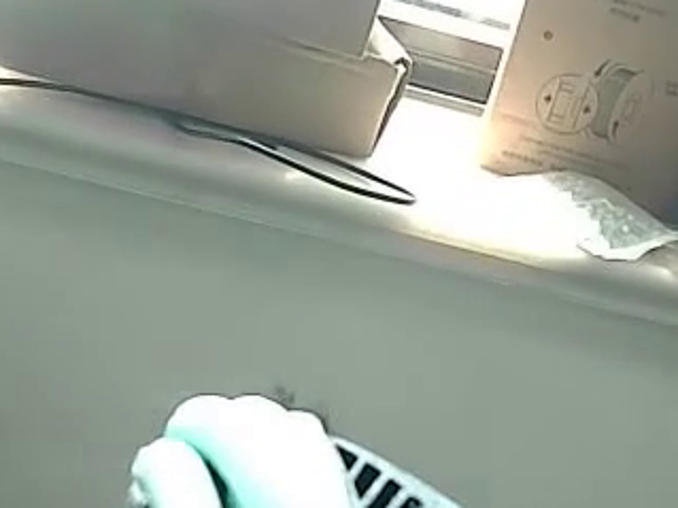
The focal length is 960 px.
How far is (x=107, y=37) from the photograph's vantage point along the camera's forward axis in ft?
1.488

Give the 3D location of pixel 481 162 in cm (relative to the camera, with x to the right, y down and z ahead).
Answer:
(7.8, -5.0, 52.7)

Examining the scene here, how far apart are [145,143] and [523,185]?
0.186 metres

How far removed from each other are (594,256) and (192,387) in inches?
8.30

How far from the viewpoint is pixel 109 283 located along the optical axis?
0.463 meters

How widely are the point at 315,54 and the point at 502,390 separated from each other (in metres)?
0.192

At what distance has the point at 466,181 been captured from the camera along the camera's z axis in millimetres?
501

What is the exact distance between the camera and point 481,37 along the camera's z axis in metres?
0.673

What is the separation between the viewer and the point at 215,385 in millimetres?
487

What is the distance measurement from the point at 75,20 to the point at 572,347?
0.283 metres

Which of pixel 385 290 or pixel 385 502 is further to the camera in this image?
pixel 385 290

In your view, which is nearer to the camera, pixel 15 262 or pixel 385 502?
pixel 385 502

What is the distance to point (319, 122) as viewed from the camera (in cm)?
47.6

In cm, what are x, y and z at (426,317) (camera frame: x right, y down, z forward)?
(4.3, 3.1, 46.9)

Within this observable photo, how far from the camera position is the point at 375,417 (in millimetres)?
495

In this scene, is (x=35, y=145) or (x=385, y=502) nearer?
(x=385, y=502)

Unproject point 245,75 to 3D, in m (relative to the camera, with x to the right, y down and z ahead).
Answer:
(-0.044, -0.085, 0.464)

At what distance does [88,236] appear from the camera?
45.3 centimetres

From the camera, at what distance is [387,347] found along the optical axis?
477 millimetres

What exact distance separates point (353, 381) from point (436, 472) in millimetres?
75

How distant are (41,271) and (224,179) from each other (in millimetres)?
100
